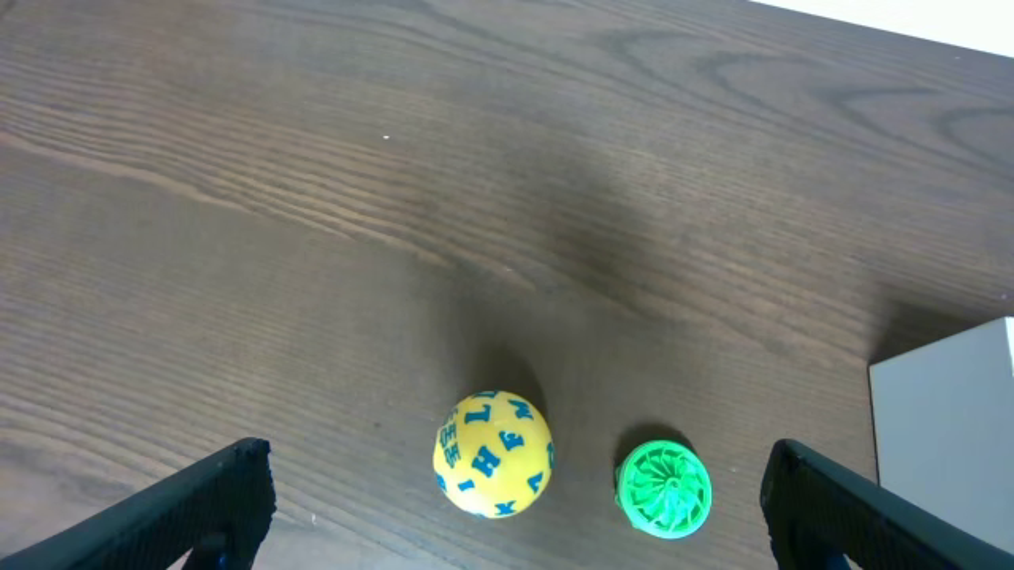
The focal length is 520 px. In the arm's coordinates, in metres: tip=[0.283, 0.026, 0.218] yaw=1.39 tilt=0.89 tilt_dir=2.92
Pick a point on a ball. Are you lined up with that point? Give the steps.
Ball: at (495, 442)
Spot straight below the gripper: (488, 501)
Error right in the image ≈ 0.002 m
Error up in the image ≈ 0.027 m
Image right, in the arm's axes = (cos(yaw), sin(yaw)) = (cos(1.39), sin(1.39)) = (0.180, 0.984)
Image up, in the arm's axes = (-sin(yaw), cos(yaw)) = (-0.984, 0.180)
Move = error right * image right + error up * image up = 0.002 * (0.180, 0.984) + 0.027 * (-0.984, 0.180) = (-0.026, 0.007) m
New position = tip + move = (0.283, 0.026) + (-0.026, 0.007) = (0.257, 0.033) m
Length of the move = sqrt((-0.026)^2 + 0.007^2) = 0.027 m
Lined up (within 0.02 m)? 0.027 >= 0.02, so no
